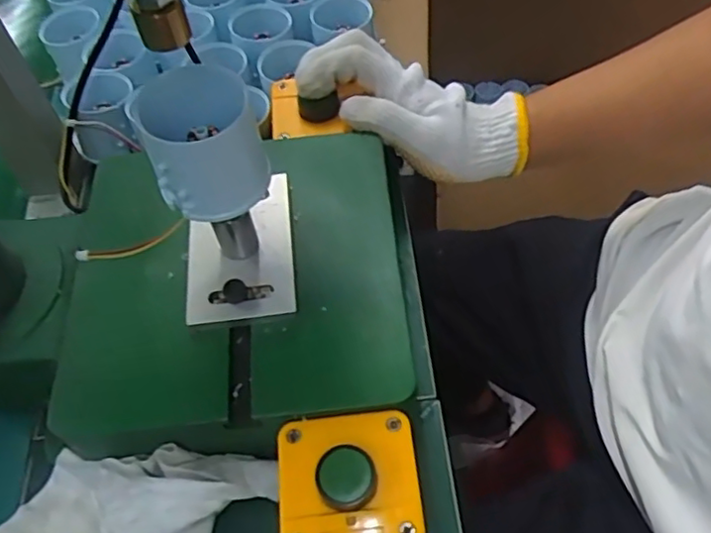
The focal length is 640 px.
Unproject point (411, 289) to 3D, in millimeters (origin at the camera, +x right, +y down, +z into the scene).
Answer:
(38, 16, 437)

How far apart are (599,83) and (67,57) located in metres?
0.430

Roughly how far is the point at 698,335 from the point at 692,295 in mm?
35

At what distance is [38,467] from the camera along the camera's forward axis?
39.6cm

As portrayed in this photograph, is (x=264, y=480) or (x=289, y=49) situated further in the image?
(x=289, y=49)

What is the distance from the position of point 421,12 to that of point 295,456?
121.9cm

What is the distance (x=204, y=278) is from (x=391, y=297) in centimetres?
10.6

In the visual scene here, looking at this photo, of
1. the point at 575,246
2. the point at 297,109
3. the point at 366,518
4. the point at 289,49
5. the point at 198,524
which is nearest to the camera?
the point at 366,518

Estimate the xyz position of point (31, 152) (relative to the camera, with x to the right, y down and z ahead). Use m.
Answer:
(-0.238, -0.084, 0.469)

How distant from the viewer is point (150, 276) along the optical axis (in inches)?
14.44

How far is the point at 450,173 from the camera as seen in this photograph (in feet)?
1.491

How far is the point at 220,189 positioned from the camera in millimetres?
298

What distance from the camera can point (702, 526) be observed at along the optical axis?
0.378m

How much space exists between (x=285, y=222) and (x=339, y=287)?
54mm

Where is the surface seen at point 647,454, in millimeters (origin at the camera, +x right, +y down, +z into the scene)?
(197, 127, 432)

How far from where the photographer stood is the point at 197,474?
33.6 centimetres

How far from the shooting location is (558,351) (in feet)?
2.030

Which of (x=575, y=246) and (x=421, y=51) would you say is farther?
(x=421, y=51)

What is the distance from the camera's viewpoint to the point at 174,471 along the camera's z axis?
1.106 feet

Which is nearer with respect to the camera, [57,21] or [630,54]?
[630,54]

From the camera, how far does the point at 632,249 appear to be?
52.9 centimetres

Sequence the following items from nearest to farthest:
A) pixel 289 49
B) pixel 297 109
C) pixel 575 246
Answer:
pixel 297 109 → pixel 289 49 → pixel 575 246

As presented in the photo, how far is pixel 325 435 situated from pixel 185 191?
13.7 centimetres
